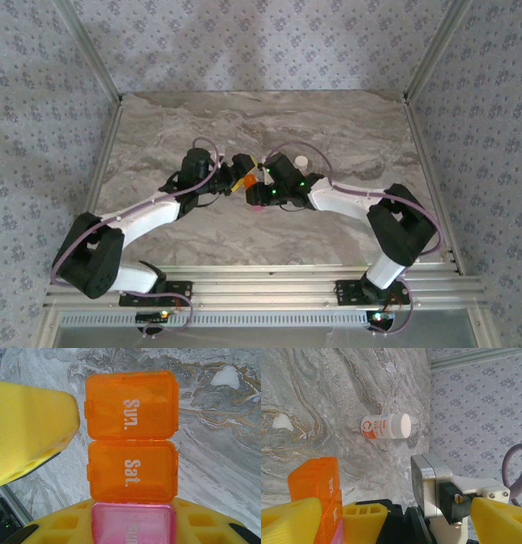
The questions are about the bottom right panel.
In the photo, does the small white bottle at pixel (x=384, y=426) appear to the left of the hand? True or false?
true

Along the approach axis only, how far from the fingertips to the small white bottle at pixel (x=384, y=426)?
~18.3 centimetres

